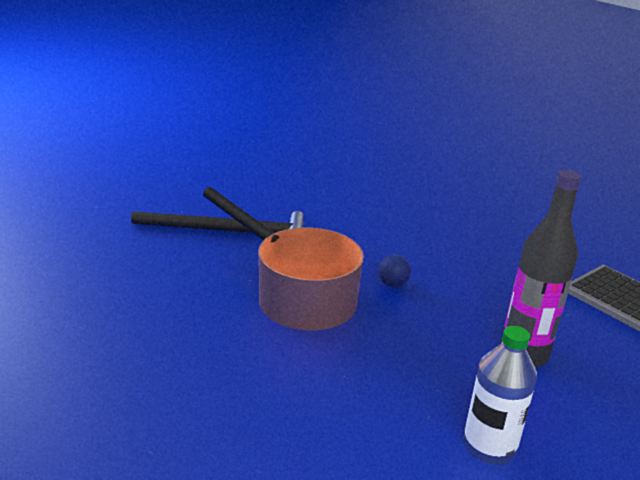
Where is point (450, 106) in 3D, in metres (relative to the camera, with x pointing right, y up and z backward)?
(0.404, 0.414, -2.153)

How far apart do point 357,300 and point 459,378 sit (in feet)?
0.722

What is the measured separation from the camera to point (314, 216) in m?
1.445

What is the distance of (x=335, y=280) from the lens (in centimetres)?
106.1

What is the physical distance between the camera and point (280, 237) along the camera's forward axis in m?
1.183

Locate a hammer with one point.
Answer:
(210, 222)

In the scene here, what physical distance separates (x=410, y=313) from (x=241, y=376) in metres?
0.318

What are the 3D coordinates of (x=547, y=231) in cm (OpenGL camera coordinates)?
(31.5, 1.2, -96.3)

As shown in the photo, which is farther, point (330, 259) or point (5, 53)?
point (5, 53)

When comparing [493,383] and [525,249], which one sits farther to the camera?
[525,249]

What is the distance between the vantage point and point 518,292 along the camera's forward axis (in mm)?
1016

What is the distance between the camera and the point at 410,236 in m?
1.393

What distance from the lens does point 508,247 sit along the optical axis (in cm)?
137.8

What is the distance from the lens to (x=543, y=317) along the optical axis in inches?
39.62

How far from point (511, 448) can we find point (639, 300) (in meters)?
0.489

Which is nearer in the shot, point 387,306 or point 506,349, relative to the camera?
point 506,349

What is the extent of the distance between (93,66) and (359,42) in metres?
1.074

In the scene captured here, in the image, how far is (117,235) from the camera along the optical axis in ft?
4.349
